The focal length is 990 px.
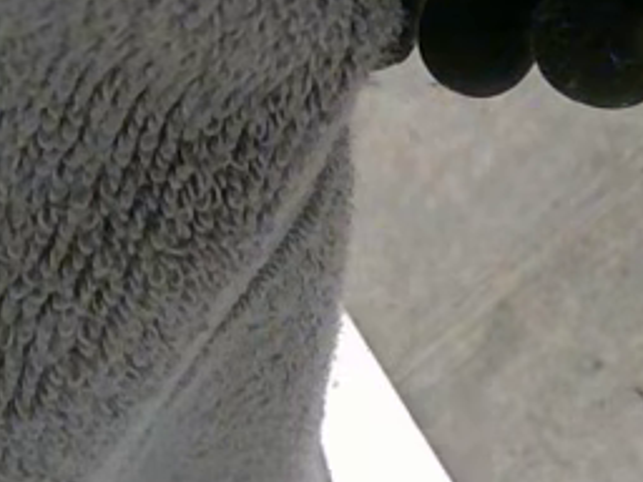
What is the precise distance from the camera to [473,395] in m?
0.797

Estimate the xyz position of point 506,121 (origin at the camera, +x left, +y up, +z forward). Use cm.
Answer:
(-15.3, 9.9, 80.5)

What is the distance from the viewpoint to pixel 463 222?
2.682 ft

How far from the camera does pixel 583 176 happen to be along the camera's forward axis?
0.760m

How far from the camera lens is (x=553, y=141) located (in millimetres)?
779

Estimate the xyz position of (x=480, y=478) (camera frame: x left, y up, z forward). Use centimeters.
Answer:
(-12.7, -18.7, 78.5)

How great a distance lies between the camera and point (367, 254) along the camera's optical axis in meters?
0.869

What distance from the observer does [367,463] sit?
72.9 cm

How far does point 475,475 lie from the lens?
78.7cm

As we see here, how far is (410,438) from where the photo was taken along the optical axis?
0.800 m

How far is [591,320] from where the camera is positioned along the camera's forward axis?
74.6 cm

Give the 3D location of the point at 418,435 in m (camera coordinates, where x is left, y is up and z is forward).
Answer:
(-0.080, -0.157, 0.809)
